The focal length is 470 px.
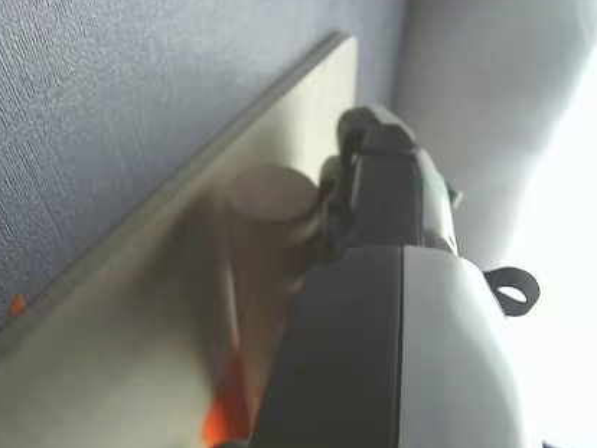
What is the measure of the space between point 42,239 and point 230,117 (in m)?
0.07

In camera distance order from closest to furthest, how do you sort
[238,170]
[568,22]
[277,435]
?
[277,435] < [238,170] < [568,22]

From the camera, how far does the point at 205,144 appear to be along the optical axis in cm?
14.1

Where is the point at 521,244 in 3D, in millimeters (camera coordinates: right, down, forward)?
(163, 14, 335)

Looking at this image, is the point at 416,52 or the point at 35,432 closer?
the point at 35,432

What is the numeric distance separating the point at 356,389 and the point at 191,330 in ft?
0.33

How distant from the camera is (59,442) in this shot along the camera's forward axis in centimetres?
11.0

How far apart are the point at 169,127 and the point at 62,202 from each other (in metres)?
0.04

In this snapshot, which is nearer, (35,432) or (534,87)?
(35,432)

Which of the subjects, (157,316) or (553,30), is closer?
(157,316)

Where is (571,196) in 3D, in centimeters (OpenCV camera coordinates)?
(17.8, -1.8, 30.0)

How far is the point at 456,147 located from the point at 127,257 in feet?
0.80

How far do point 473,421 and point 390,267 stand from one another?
0.090ft

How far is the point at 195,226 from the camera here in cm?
13.7

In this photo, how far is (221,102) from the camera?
142 mm

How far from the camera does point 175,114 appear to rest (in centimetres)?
12.5

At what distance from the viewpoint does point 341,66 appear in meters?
0.20

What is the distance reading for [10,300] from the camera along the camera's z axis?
0.10 m

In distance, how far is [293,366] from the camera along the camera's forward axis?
0.209ft

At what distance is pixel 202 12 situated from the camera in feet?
0.41

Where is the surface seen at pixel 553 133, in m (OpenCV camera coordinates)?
(0.150, -0.054, 0.277)

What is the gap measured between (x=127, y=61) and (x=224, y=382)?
0.12m

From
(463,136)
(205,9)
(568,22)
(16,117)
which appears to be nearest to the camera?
(16,117)
